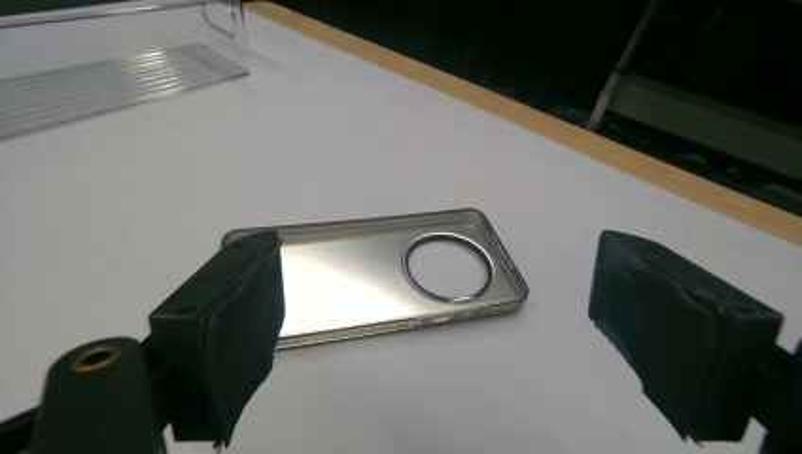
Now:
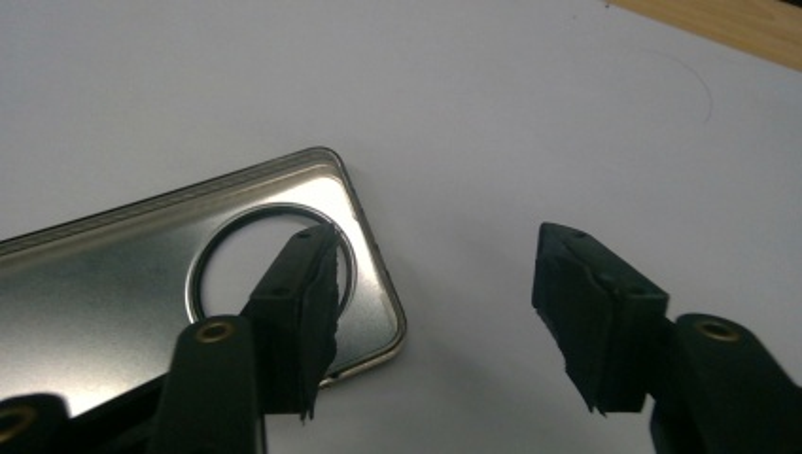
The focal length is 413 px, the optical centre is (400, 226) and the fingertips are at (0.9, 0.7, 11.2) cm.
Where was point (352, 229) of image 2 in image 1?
[489, 251]
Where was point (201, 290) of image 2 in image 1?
[408, 267]
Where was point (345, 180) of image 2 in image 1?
[486, 227]
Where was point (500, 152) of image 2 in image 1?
[567, 231]
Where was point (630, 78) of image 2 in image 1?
[638, 209]
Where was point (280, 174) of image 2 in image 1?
[448, 219]
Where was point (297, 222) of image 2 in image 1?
[457, 244]
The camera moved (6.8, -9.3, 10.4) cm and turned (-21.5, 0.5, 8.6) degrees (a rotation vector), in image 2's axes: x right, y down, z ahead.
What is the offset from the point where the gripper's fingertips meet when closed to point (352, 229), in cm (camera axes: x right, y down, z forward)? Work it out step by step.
Match in image 1: (489, 251)
Lens distortion: small
Without the rotation = (489, 251) rotated by (21.5, -0.5, -8.6) degrees = (481, 78)
Disparity in y = 78 − 229 = -151 px
Pixels from centre = 78 − 226 = -148 px
Depth = (focal length × move down − pixels from centre × move ahead) / disparity = (413 × (-9.3) − (-148) × 10.4) / (-151) = (-3840.9 − (-1539.2)) / (-151) = -2301.7 / (-151) = 15.2 cm
Right of the camera = (x − centre x) × depth / focal length = (352 − 400) × 15.2 / 413 = -1.8 cm
Down from the camera = (y − centre y) × depth / focal length = (229 − 226) × 15.2 / 413 = 0.1 cm
Offset = (right, down, depth) − fingertips = (-1.8, 0.1, 15.2) − (0.9, 0.7, 11.2) = (-2.7, -0.6, 4.0) cm
Would closing now pinch that exact spot? no
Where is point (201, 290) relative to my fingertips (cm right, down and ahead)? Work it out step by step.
Match in image 1: (408, 267)
Lens distortion: small
Without the rotation = (408, 267) rotated by (21.5, -0.5, -8.6) degrees = (399, 108)
Disparity in x = 399 − 201 = 198 px
Pixels from centre = 399 − 400 = -1 px
Depth = (focal length × move right − pixels from centre × move ahead) / disparity = (413 × 6.8 − (-1) × 10.4) / 198 = (2808.4 − (-10.4)) / 198 = 2818.8 / 198 = 14.2 cm
Right of the camera = (x − centre x) × depth / focal length = (201 − 400) × 14.2 / 413 = -6.8 cm
Down from the camera = (y − centre y) × depth / focal length = (290 − 226) × 14.2 / 413 = 2.2 cm
Offset = (right, down, depth) − fingertips = (-6.8, 2.2, 14.2) − (0.9, 0.7, 11.2) = (-7.7, 1.5, 3.0) cm
Would closing now pinch that exact spot? no
